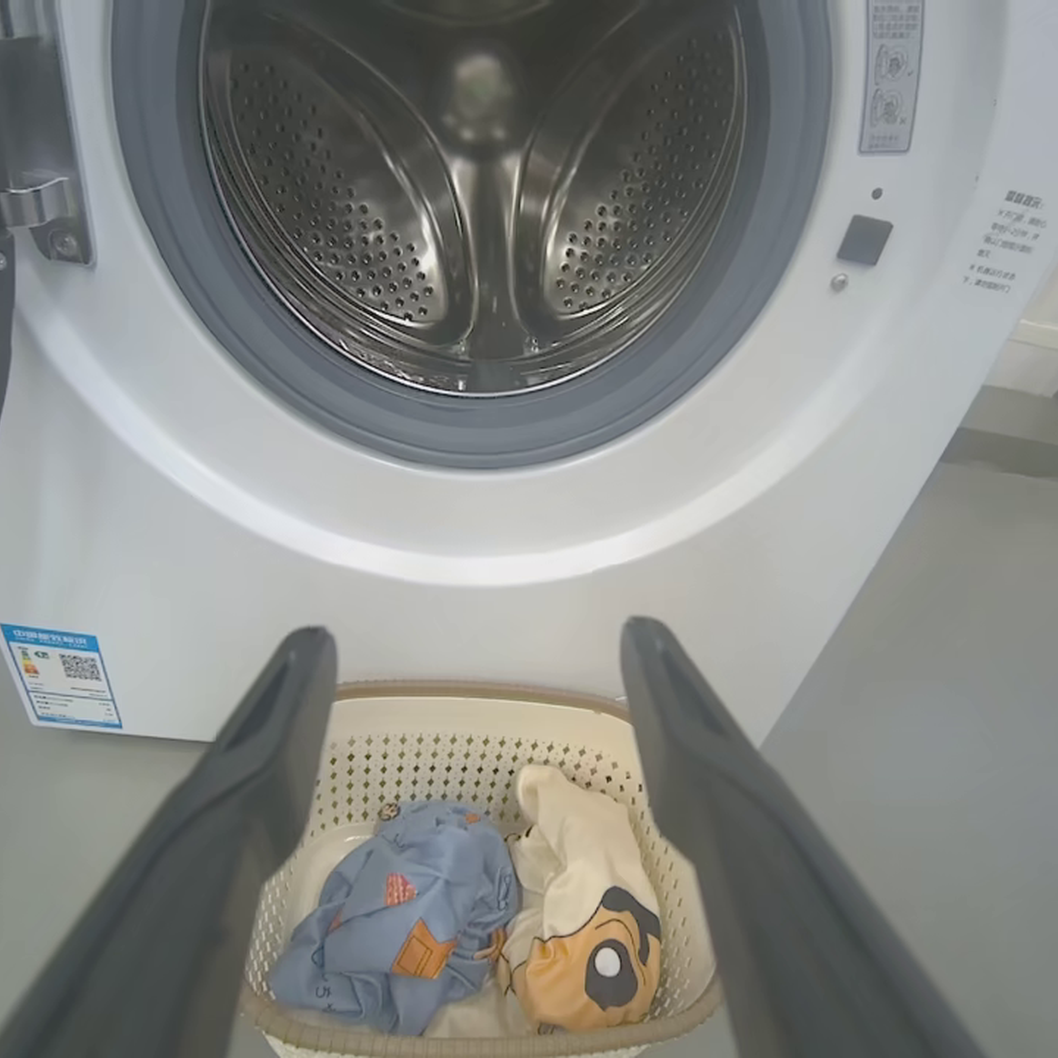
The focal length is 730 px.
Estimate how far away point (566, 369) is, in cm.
43.3
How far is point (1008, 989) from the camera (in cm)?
52.4
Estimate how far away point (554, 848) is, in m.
0.46
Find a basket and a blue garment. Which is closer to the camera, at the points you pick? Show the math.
Basket: at (429, 744), depth: about 53.5 cm
Blue garment: at (384, 960), depth: about 41.2 cm
Compare the depths: 41.2 < 53.5
Closer: blue garment
